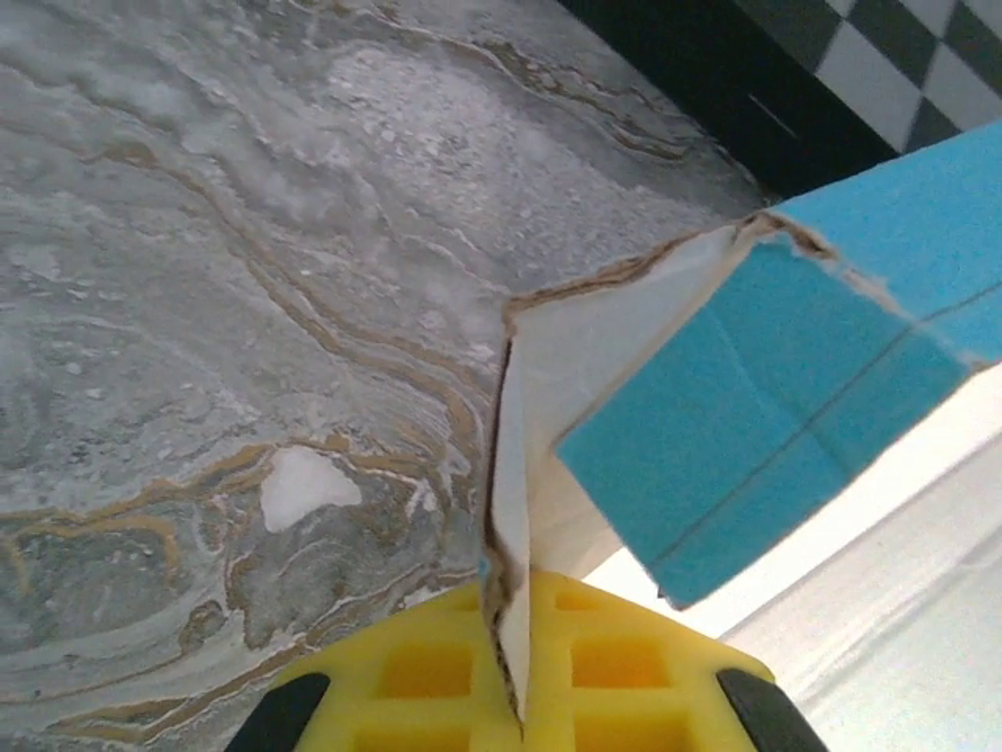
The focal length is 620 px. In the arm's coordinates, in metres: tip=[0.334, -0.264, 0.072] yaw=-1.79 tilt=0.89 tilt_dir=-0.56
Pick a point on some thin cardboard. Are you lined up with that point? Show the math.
Thin cardboard: at (700, 390)
Going straight down, the gripper lands at: (424, 611)
Gap right in the image ≈ 0.011 m
Gap up in the image ≈ 0.025 m
Image right, in the arm's axes = (cos(yaw), sin(yaw)) = (cos(-1.79), sin(-1.79)) = (-0.217, -0.976)
Image up, in the arm's axes = (-sin(yaw), cos(yaw)) = (0.976, -0.217)
Move = gap right × image right + gap up × image up = 0.011 × (-0.217, -0.976) + 0.025 × (0.976, -0.217) = (0.022, -0.016) m
Target = tip + move = (0.334, -0.264) + (0.022, -0.016) = (0.356, -0.280) m
Distance to move = √(0.022² + (-0.016)²) = 0.027 m
Lined up (within 0.02 m)? 0.027 ≥ 0.02, so no
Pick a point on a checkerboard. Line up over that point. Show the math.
Checkerboard: at (913, 63)
Going straight down, the gripper lands at: (424, 611)
Gap right in the image ≈ 0.163 m
Gap up in the image ≈ 0.191 m
Image right, in the arm's axes = (cos(yaw), sin(yaw)) = (cos(-1.79), sin(-1.79)) = (-0.217, -0.976)
Image up, in the arm's axes = (-sin(yaw), cos(yaw)) = (0.976, -0.217)
Move = gap right × image right + gap up × image up = 0.163 × (-0.217, -0.976) + 0.191 × (0.976, -0.217) = (0.151, -0.201) m
Target = tip + move = (0.334, -0.264) + (0.151, -0.201) = (0.485, -0.465) m
Distance to move = √(0.151² + (-0.201)²) = 0.251 m
Lined up before the move (within 0.02 m)? 0.251 ≥ 0.02, so no
